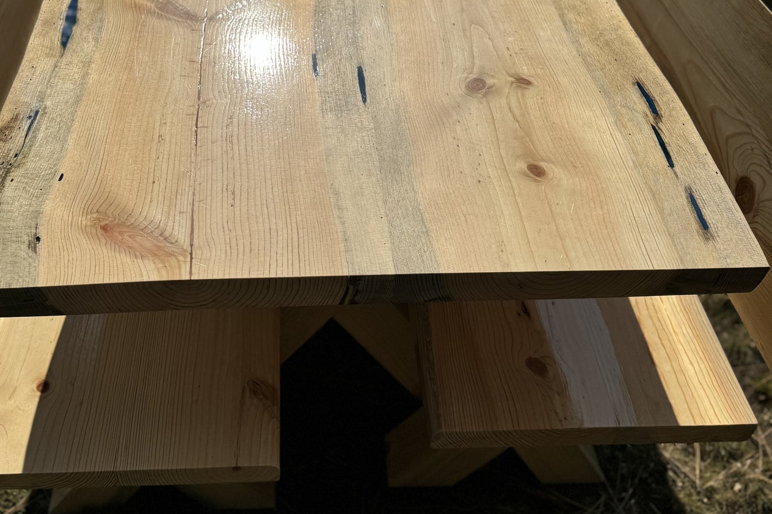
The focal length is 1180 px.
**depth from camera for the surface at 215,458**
112.4 centimetres.

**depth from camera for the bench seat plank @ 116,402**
116.1 centimetres.

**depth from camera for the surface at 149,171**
102.1 centimetres.

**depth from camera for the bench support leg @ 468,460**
131.2 centimetres.

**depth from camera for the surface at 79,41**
114.9 centimetres.

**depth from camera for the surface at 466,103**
110.0 centimetres.

